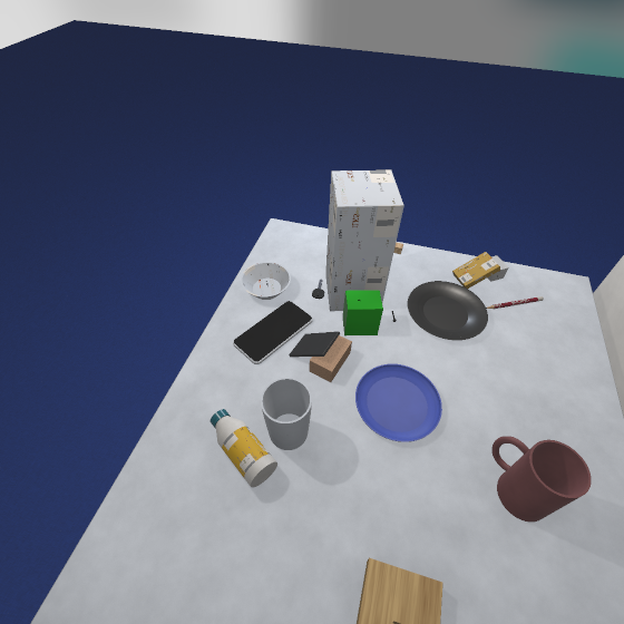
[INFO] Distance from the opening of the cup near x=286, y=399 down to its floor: 10.3 centimeters
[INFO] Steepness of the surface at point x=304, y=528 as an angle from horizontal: 0 degrees
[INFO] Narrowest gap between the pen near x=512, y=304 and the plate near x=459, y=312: 1.1 centimeters
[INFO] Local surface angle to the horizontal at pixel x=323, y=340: 37 degrees
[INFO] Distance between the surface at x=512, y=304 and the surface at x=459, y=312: 11.6 centimeters
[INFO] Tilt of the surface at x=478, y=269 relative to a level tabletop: 26 degrees
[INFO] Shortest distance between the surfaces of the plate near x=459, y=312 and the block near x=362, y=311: 6.8 centimeters
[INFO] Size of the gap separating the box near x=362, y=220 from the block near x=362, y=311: 1.6 centimeters
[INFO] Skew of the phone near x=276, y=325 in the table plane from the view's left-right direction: 46 degrees
